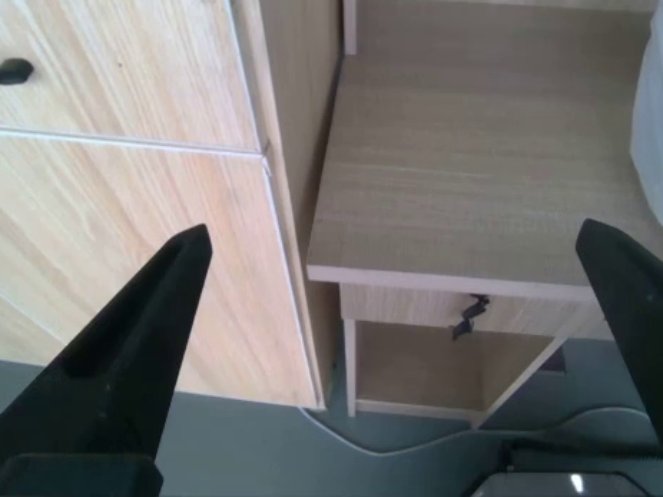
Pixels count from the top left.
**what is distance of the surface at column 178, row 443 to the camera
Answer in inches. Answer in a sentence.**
The z-distance from the camera to the surface at column 178, row 443 is 41.2 inches.

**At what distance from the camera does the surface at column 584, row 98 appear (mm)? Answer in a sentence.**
Measured from the camera, the surface at column 584, row 98 is 575 millimeters away.

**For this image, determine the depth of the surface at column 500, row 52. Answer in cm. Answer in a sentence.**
The range from the camera to the surface at column 500, row 52 is 62.8 centimeters.

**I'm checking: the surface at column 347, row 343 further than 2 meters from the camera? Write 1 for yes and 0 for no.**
0

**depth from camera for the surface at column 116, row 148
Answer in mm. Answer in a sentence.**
The surface at column 116, row 148 appears at a camera distance of 394 millimeters.

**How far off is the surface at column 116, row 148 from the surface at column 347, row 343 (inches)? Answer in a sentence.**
The distance from the surface at column 347, row 343 to the surface at column 116, row 148 is 16.1 inches.

